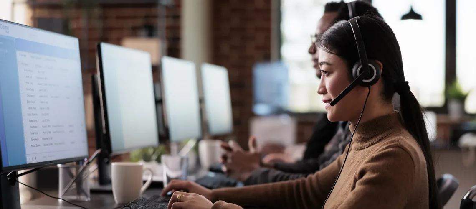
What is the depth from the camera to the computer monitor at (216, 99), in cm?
266.4
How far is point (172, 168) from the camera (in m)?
1.562
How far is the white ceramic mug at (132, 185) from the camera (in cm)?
130.5
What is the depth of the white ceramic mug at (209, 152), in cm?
233.0
